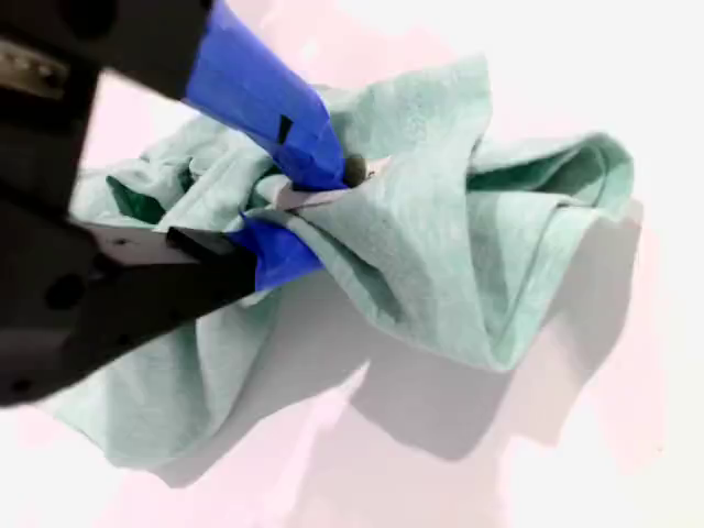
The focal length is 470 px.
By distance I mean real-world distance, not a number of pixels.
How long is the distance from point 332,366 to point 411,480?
47 mm

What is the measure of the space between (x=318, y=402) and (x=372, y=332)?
0.107 ft

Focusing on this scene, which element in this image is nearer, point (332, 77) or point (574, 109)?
point (574, 109)

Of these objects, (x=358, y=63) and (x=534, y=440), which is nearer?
(x=534, y=440)

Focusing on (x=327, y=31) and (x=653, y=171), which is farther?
(x=327, y=31)

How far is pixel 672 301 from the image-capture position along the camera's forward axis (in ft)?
0.406

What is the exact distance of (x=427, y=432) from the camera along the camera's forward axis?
0.468 ft

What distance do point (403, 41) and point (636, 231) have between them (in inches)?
5.22

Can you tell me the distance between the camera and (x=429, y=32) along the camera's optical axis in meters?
0.200

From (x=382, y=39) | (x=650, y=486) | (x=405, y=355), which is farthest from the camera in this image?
(x=382, y=39)

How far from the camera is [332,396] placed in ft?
0.535

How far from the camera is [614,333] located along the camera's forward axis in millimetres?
128

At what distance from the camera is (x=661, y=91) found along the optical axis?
0.144 m

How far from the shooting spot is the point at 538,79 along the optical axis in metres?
0.165

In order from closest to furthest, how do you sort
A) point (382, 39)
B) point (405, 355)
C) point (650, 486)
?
point (650, 486)
point (405, 355)
point (382, 39)

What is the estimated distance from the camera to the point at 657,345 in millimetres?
122

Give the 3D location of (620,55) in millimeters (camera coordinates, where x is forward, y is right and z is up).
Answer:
(155, 78, 70)

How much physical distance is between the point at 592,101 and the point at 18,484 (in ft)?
0.984

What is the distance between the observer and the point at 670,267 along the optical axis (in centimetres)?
12.7

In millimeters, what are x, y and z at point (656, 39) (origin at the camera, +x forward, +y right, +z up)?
(150, 86, 73)

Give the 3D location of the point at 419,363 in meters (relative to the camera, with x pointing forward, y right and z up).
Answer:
(0.150, 0.014, -0.038)

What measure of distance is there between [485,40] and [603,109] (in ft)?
0.193

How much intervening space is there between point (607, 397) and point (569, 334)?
0.019 m
